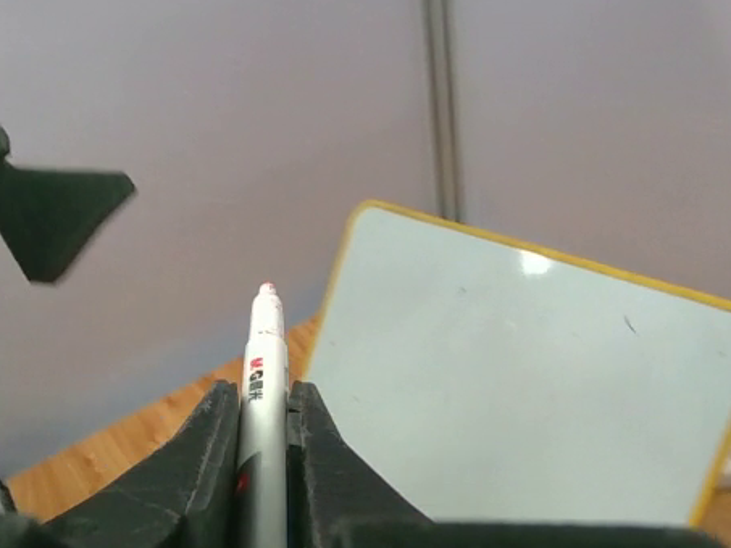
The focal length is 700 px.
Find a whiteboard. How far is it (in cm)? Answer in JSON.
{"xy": [536, 381], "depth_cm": 50.0}
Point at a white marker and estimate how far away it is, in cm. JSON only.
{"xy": [265, 360], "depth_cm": 14.8}
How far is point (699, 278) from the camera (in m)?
0.761
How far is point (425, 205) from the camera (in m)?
1.036
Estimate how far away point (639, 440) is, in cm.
44.7
